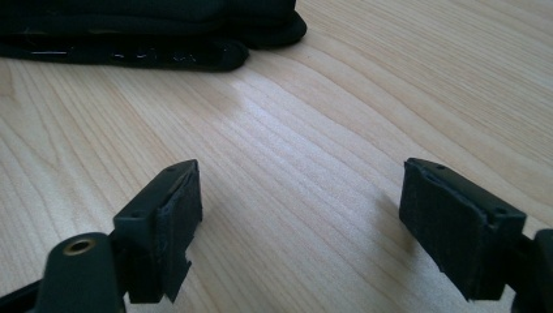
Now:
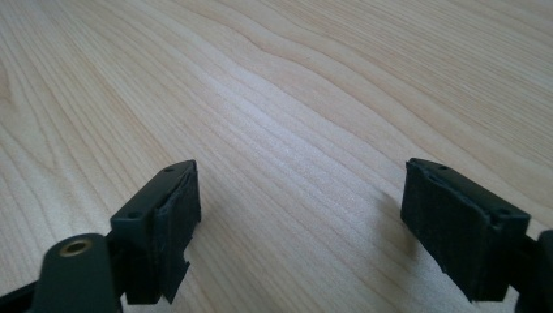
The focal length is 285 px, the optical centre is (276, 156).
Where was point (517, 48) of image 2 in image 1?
[516, 48]
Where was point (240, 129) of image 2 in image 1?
[241, 127]
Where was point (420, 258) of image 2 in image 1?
[419, 255]
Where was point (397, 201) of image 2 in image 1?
[396, 198]
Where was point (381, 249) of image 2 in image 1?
[380, 246]
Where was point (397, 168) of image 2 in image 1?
[396, 166]
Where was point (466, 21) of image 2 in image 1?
[466, 21]
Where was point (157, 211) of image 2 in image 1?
on the gripper
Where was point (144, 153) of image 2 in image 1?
[145, 150]
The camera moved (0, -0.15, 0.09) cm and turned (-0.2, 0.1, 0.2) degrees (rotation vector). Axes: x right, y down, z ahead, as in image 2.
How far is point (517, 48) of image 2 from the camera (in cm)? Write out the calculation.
In image 1: (516, 48)
Lens distortion: small
With the camera's turn undone = (516, 48) rotated by (0.2, -0.1, -0.2) degrees = (515, 46)
Parallax in x = 515 − 517 = -2 px, too small to triangulate
Depth by eye ≈ 14.7 cm
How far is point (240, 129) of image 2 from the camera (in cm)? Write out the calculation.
In image 1: (241, 127)
Lens distortion: small
With the camera's turn undone = (241, 127) rotated by (0.2, -0.1, -0.2) degrees = (240, 126)
Parallax in y = 126 − 129 = -3 px, too small to triangulate
Depth by eye ≈ 12.2 cm
